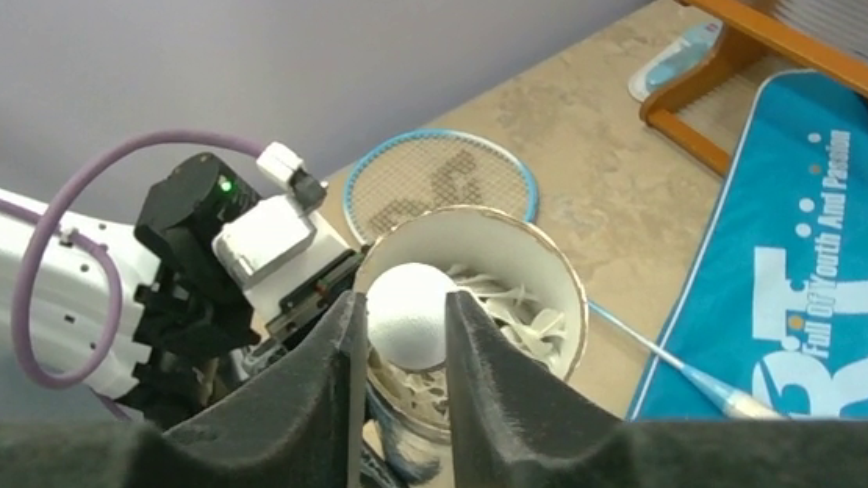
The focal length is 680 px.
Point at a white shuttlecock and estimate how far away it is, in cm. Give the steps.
Location: (407, 293)
Endpoints: (399, 367), (415, 263)
Apparent size = √((415 - 399)² + (367 - 263)²) = 105 px
True size ≈ 2.6 cm
Depth = focal length × true size / apparent size = 680 × 2.6 / 105 = 16.8 cm
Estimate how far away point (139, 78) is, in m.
0.71
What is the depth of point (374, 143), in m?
0.90
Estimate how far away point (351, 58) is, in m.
0.81
